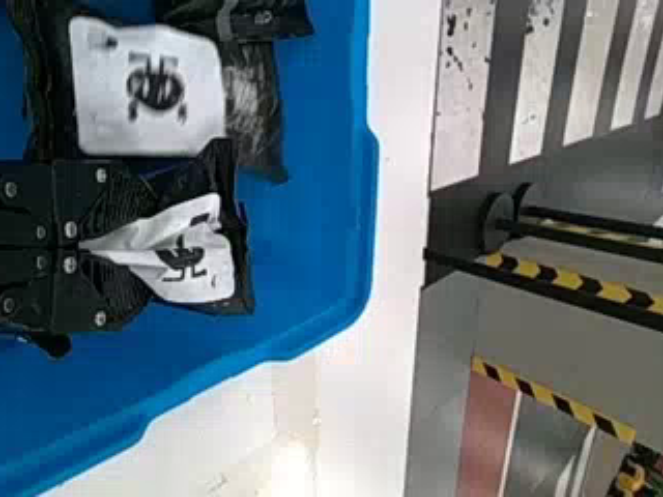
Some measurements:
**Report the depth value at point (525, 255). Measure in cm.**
In camera coordinates, point (525, 255) has a depth of 244.3 cm.

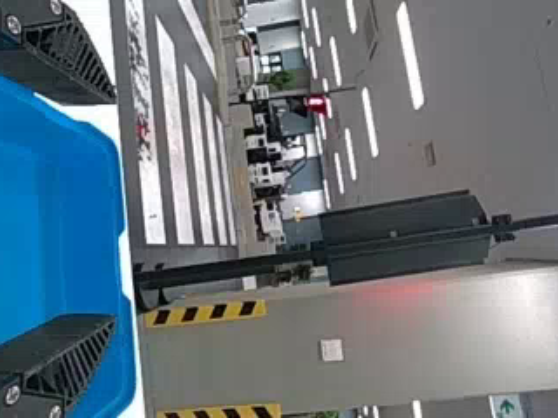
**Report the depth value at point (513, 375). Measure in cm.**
In camera coordinates, point (513, 375) has a depth of 228.7 cm.

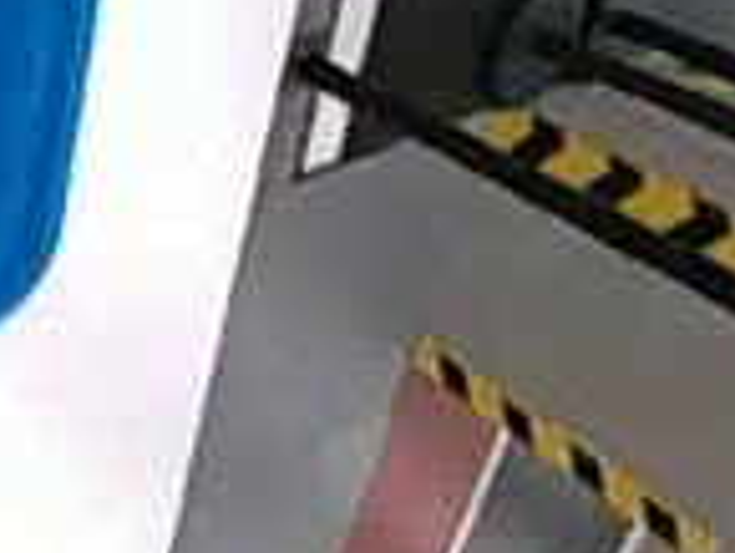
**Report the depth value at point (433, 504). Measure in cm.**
In camera coordinates, point (433, 504) has a depth of 368.1 cm.

